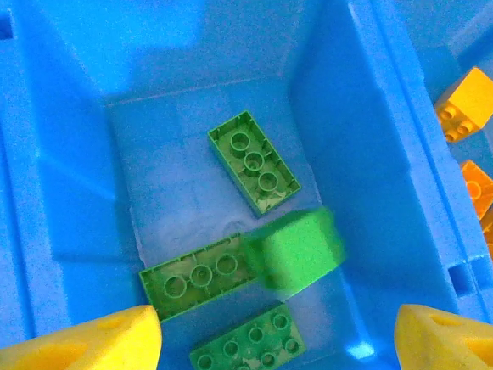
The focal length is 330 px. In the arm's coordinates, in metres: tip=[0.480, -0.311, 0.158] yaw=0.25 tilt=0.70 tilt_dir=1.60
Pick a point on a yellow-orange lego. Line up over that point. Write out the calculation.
Yellow-orange lego: at (470, 102)
Going straight down, the gripper lands at: (242, 298)
Offset right in the image: about 0.161 m
Offset up in the image: about 0.132 m
Image right, in the arm's axes = (cos(yaw), sin(yaw)) = (cos(0.25), sin(0.25)) = (0.969, 0.247)
Image up, in the arm's axes = (-sin(yaw), cos(yaw)) = (-0.247, 0.969)
Move = offset right * image right + offset up * image up = 0.161 * (0.969, 0.247) + 0.132 * (-0.247, 0.969) = (0.123, 0.168) m
New position = tip + move = (0.480, -0.311) + (0.123, 0.168) = (0.603, -0.143) m
Length of the move = sqrt(0.123^2 + 0.168^2) = 0.208 m
Already lined up (within 0.02 m)? 0.208 >= 0.02, so no
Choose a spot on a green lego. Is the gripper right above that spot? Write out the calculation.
Green lego: at (259, 171)
Going straight down, the gripper lands at: (242, 298)
Offset right in the image: about 0.009 m
Offset up in the image: about 0.080 m
Image right, in the arm's axes = (cos(yaw), sin(yaw)) = (cos(0.25), sin(0.25)) = (0.969, 0.247)
Image up, in the arm's axes = (-sin(yaw), cos(yaw)) = (-0.247, 0.969)
Move = offset right * image right + offset up * image up = 0.009 * (0.969, 0.247) + 0.080 * (-0.247, 0.969) = (-0.011, 0.080) m
New position = tip + move = (0.480, -0.311) + (-0.011, 0.080) = (0.469, -0.231) m
Length of the move = sqrt((-0.011)^2 + 0.080^2) = 0.081 m
Lined up (within 0.02 m)? 0.081 >= 0.02, so no
